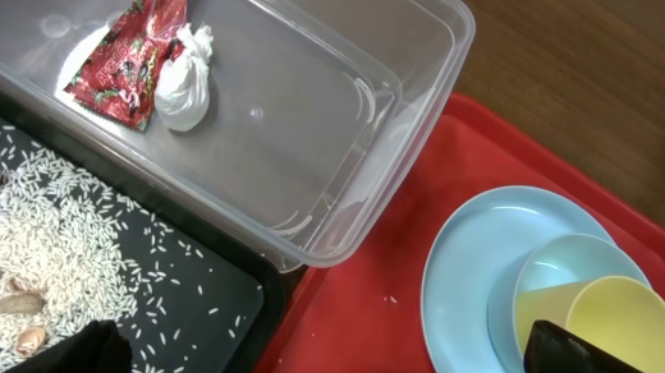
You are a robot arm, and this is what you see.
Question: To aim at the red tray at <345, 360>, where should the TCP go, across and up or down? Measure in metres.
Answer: 0.012 right, 0.153 down

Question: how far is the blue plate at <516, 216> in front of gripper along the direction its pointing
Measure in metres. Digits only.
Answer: 0.222

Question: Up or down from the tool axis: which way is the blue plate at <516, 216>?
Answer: down

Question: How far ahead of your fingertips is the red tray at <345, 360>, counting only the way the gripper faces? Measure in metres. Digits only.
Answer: 0.133

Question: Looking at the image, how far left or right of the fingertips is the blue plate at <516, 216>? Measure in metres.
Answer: 0.151 right

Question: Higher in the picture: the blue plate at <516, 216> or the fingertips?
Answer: the blue plate at <516, 216>

